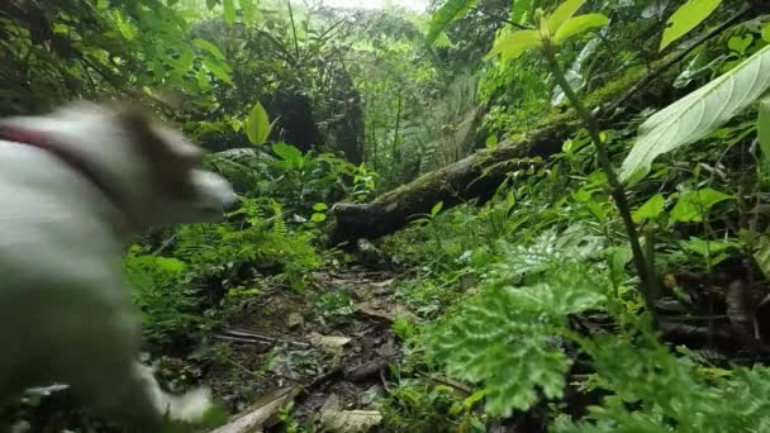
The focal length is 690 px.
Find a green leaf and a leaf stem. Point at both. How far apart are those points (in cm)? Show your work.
Green leaf: pixel (695, 205), depth: about 139.0 cm
Leaf stem: pixel (611, 179), depth: about 100.6 cm
Gap in the image plane: about 29.7 cm
Depth gap = 139.0 - 100.6 = 38.4 cm
Total distance = sqrt(gap in the image plane^2 + depth gap^2) = sqrt(29.7^2 + 38.4^2) = 48.5 cm
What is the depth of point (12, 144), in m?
1.325
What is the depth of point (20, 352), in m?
1.087
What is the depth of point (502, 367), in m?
0.777
